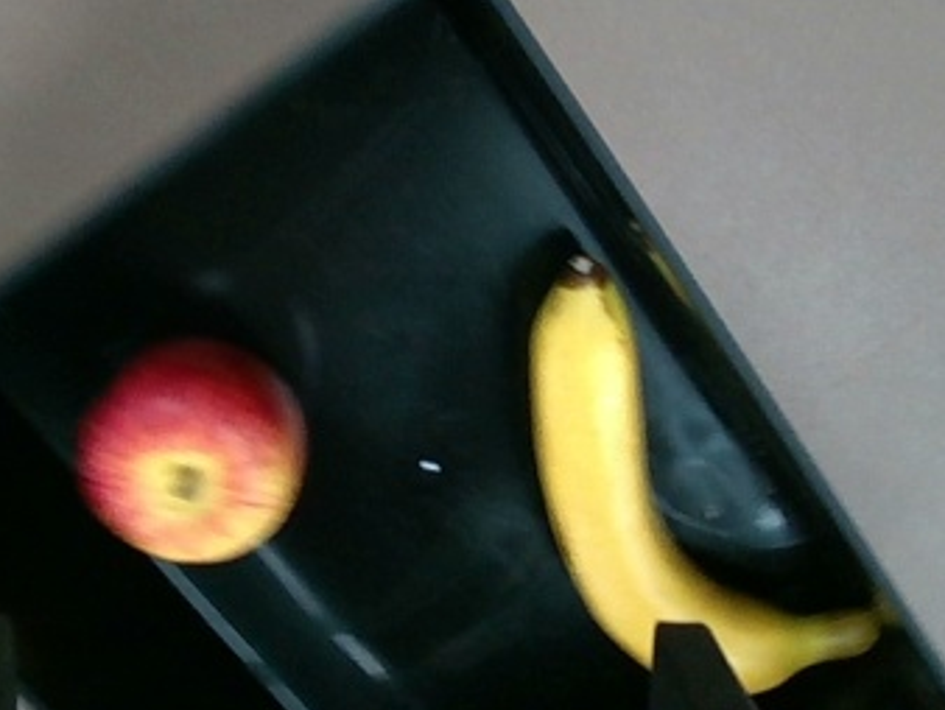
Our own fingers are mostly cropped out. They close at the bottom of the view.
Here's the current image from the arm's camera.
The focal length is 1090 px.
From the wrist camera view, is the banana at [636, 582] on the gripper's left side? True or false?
False
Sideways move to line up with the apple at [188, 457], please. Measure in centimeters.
5.8 left
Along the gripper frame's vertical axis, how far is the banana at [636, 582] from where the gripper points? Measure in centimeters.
6.5 down
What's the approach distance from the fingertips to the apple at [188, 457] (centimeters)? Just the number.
18.1
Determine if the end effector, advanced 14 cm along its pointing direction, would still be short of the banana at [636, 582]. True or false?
True
